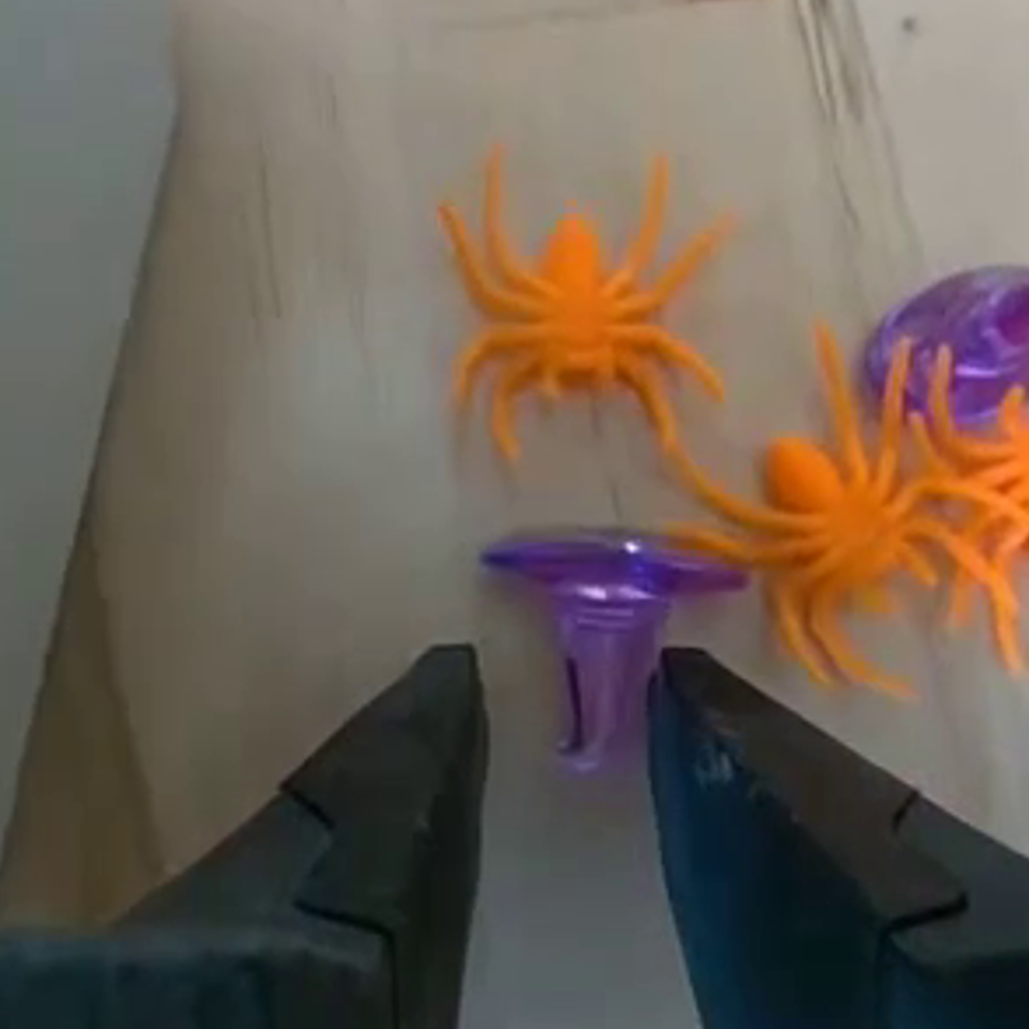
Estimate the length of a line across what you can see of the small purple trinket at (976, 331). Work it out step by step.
Physical span ≈ 1.6 cm
Edges: (974, 271), (980, 421)
Span in pixels = √((980 − 974)² + (421 − 271)²) = 150 px
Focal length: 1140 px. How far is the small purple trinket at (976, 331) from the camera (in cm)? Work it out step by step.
Depth = focal length × physical span / span in pixels = 1140 × 1.6 / 150 = 12.2 cm
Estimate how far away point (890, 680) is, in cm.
11.1
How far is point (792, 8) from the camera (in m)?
0.122
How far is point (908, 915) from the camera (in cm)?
6.0
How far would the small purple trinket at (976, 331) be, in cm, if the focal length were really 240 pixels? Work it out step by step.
Depth = focal length × physical span / span in pixels = 240 × 1.6 / 150 = 2.6 cm
